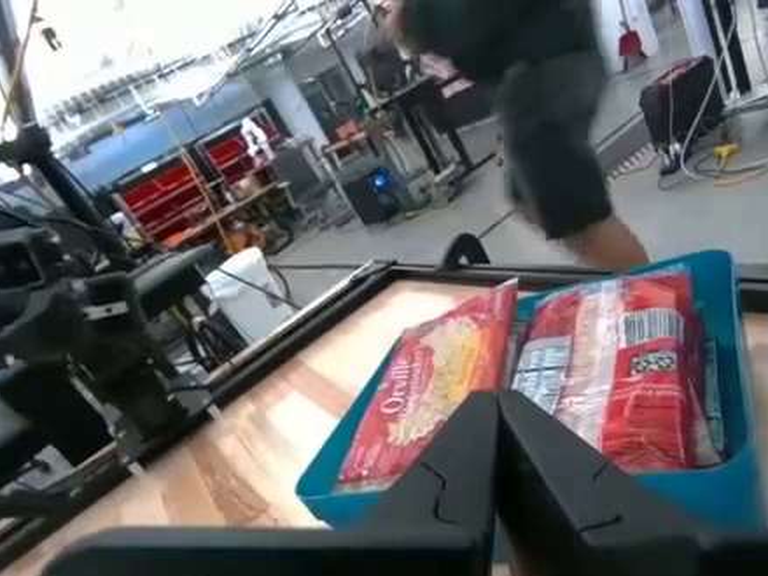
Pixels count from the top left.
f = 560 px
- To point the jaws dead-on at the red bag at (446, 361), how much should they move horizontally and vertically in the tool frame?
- left: 6 mm, down: 101 mm
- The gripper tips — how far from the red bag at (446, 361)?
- roughly 262 mm
